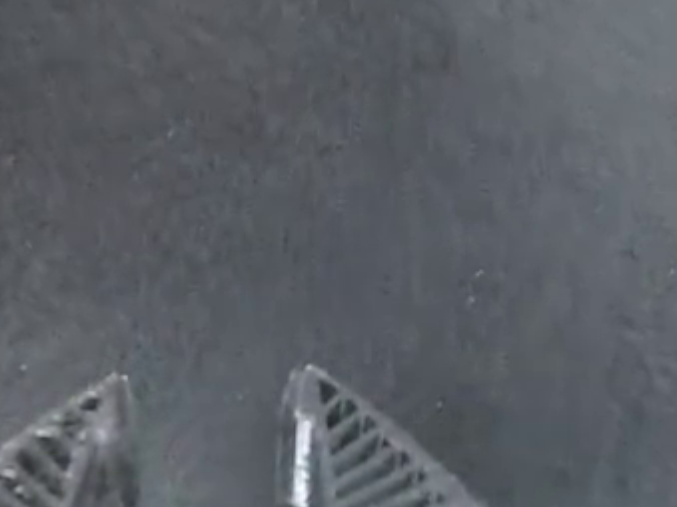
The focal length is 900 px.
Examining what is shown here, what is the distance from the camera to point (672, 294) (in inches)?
8.61

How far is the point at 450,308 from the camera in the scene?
202mm

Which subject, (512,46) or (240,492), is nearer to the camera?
(240,492)

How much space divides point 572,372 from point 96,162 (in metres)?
0.11

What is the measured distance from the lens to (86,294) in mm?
178

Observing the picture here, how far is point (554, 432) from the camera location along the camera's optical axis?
0.665ft

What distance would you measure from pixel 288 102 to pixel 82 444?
0.356 feet

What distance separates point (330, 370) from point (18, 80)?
0.09m

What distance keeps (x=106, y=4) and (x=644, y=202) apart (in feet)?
0.43

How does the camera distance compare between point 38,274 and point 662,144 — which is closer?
point 38,274

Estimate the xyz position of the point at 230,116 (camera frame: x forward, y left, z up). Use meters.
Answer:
(0.197, 0.023, 0.030)

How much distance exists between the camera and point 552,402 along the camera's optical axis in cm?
20.4

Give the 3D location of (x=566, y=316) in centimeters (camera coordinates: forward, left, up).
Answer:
(21.0, -5.0, -1.4)

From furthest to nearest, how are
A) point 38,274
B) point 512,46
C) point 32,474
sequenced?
point 512,46, point 38,274, point 32,474

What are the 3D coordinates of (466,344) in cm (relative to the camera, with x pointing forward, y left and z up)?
(20.1, -2.7, -2.0)

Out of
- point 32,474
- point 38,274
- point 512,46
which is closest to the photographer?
point 32,474

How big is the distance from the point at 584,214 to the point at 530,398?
4.5 centimetres

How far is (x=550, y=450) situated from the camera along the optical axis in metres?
0.20

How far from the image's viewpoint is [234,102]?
7.78 inches

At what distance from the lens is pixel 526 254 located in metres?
0.21

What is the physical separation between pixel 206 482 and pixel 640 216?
11.7cm

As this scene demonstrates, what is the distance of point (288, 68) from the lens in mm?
204

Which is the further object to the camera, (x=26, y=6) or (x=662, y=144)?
(x=662, y=144)
